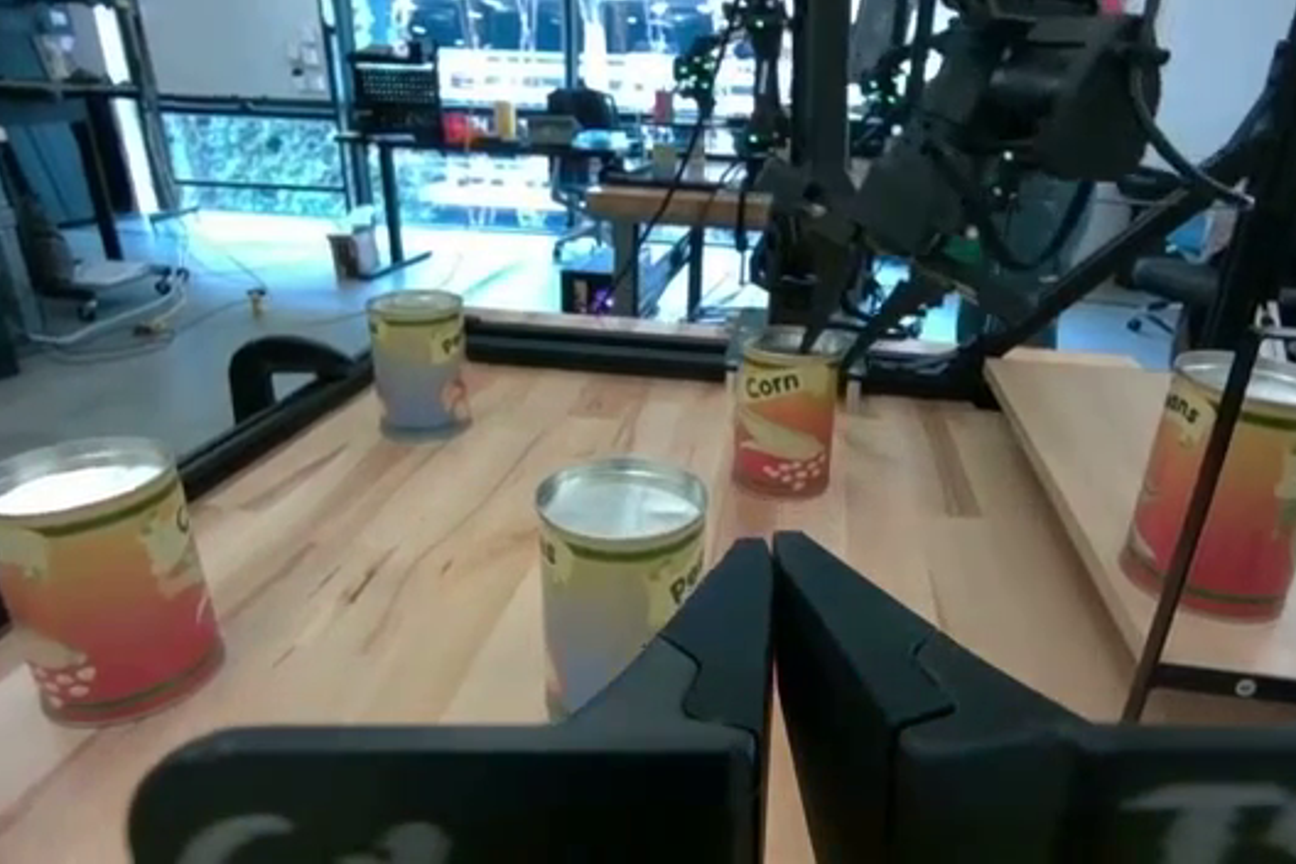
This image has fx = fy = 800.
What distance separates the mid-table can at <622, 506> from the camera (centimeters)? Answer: About 30.8 cm
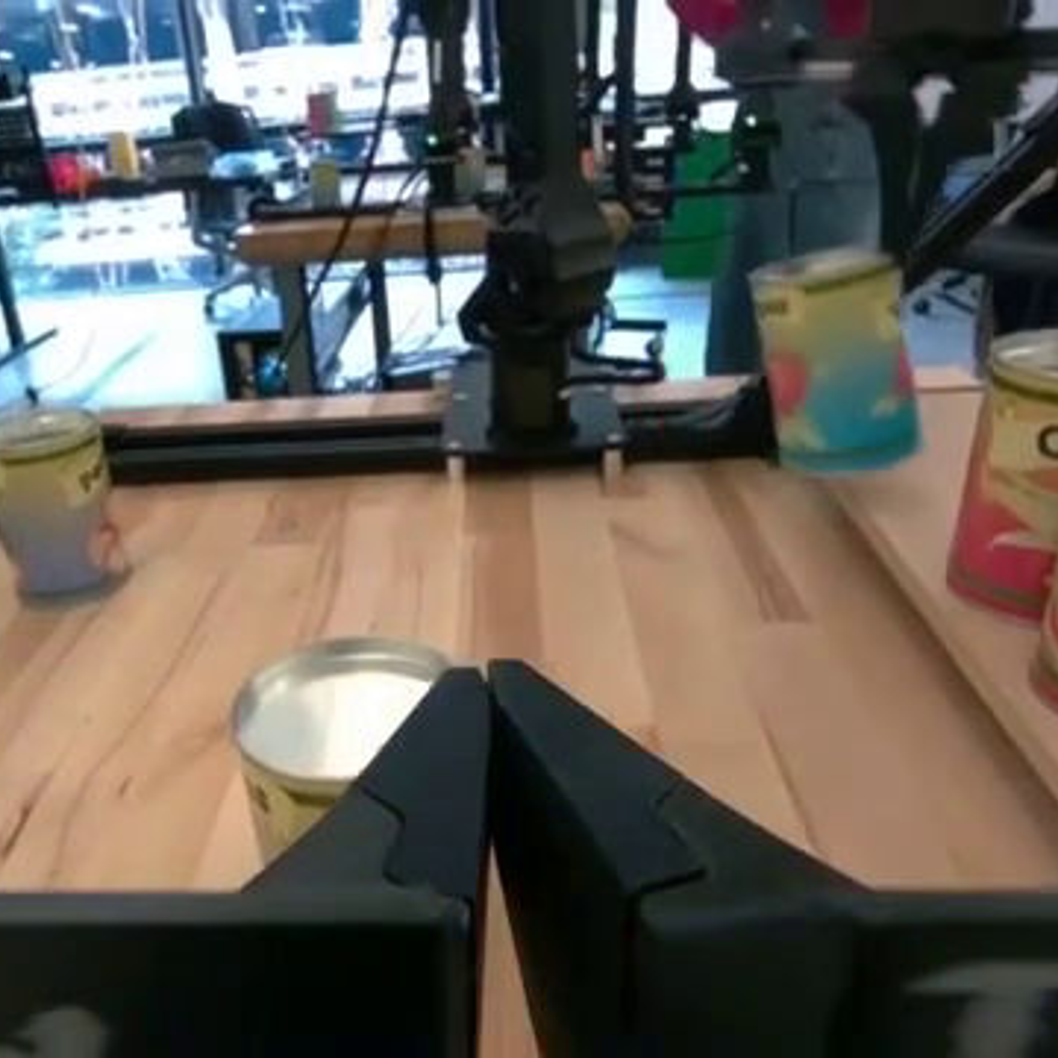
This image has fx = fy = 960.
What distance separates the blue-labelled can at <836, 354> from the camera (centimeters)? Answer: About 44.3 cm
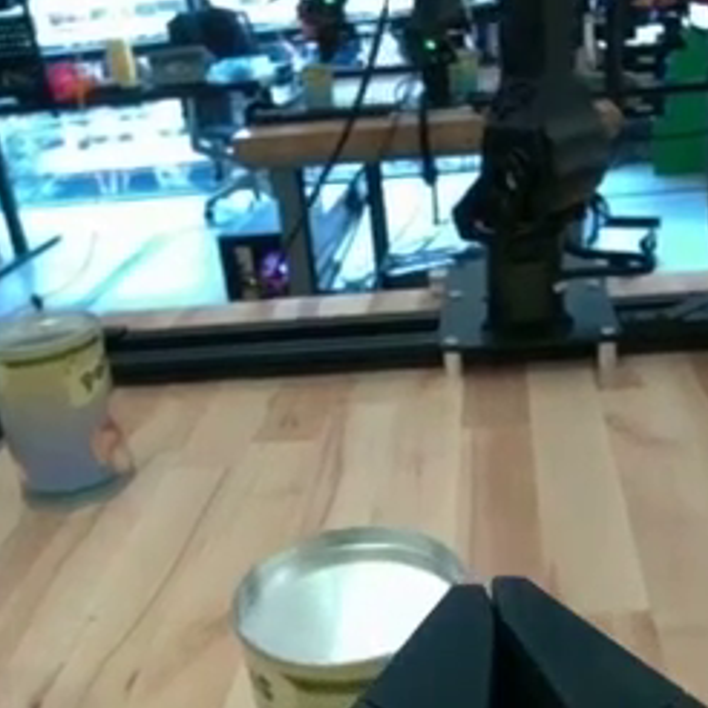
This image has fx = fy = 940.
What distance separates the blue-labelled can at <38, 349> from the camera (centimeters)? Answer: About 50.0 cm
